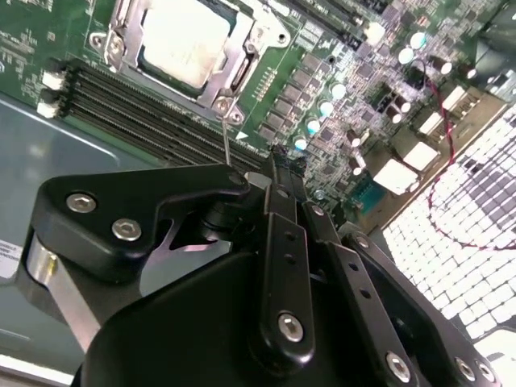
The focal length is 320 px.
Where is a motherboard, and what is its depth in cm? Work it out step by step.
Pixel: (323, 80)
Edges: (35, 108), (472, 108)
Size in pixels = 472 - 35 = 437 px
Actual size ~ 26.3 cm
Distance from the camera = focal length * actual size / size in pixels = 320 * 26.3 / 437 = 19.3 cm
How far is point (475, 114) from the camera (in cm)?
18.1
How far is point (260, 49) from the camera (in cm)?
18.3
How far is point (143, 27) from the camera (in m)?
0.177
